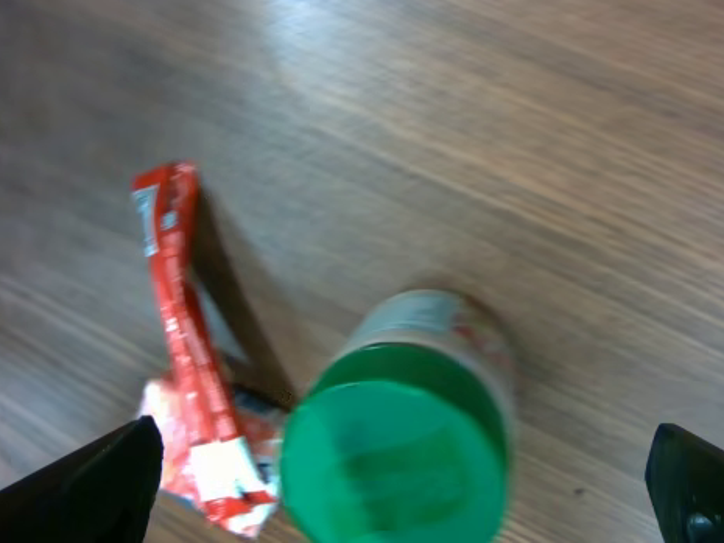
Prompt: How far off are the gripper fingertips from the red-and-white packet @ (214, 434)?
[A] 5.2 centimeters
[B] 8.6 centimeters
[C] 14.1 centimeters
Response: [C] 14.1 centimeters

